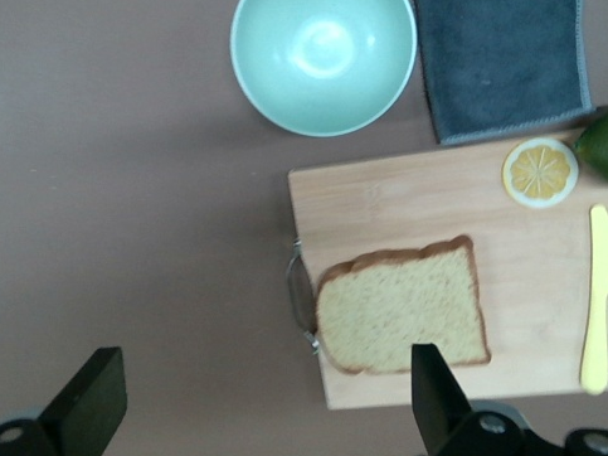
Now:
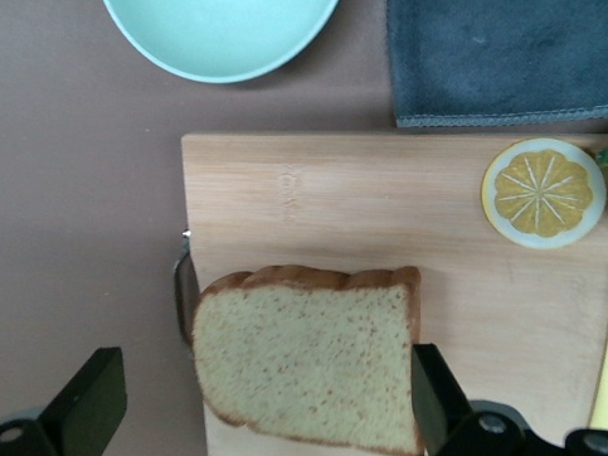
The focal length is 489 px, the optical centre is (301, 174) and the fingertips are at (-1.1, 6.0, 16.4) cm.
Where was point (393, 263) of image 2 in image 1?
[450, 235]
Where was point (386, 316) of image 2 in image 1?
[455, 270]
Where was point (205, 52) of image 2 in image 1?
[313, 117]
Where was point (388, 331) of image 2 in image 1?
[457, 280]
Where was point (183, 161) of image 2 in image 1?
[291, 192]
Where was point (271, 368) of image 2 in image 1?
[378, 324]
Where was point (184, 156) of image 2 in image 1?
[291, 188]
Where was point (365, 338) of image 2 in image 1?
[442, 288]
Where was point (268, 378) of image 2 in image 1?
[377, 332]
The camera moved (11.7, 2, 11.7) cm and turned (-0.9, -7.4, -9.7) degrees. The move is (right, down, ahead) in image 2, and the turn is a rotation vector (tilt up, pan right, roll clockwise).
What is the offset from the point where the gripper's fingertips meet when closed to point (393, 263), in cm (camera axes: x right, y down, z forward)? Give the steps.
Same point in image 1: (450, 235)
Lens distortion: small
With the camera's turn undone = (450, 235) rotated by (0.9, 7.4, 9.7) degrees = (509, 261)
Shift in x = 509 − 393 = 116 px
Pixels from centre = 509 − 301 = 208 px
Depth = (focal length × move right − pixels from centre × move ahead) / shift = (489 × 11.7 − 208 × 11.7) / 116 = (5721.3 − 2433.6) / 116 = 3287.7 / 116 = 28.3 cm
Right of the camera = (x − centre x) × depth / focal length = (393 − 301) × 28.3 / 489 = 5.3 cm
Down from the camera = (y − centre y) × depth / focal length = (263 − 174) × 28.3 / 489 = 5.2 cm
Offset = (right, down, depth) − fingertips = (5.3, 5.2, 28.3) − (-1.1, 6.0, 16.4) = (6.4, -0.8, 11.9) cm
Between the fingers? no
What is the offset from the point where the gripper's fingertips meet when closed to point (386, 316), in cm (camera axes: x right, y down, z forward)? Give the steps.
Same point in image 1: (455, 270)
Lens distortion: small
With the camera's turn undone = (455, 270) rotated by (0.9, 7.4, 9.7) degrees = (508, 298)
Shift in x = 508 − 386 = 122 px
Pixels from centre = 508 − 301 = 207 px
Depth = (focal length × move right − pixels from centre × move ahead) / shift = (489 × 11.7 − 207 × 11.7) / 122 = (5721.3 − 2421.9) / 122 = 3299.4 / 122 = 27.0 cm
Right of the camera = (x − centre x) × depth / focal length = (386 − 301) × 27.0 / 489 = 4.7 cm
Down from the camera = (y − centre y) × depth / focal length = (316 − 174) × 27.0 / 489 = 7.8 cm
Offset = (right, down, depth) − fingertips = (4.7, 7.8, 27.0) − (-1.1, 6.0, 16.4) = (5.8, 1.8, 10.6) cm
Between the fingers? no
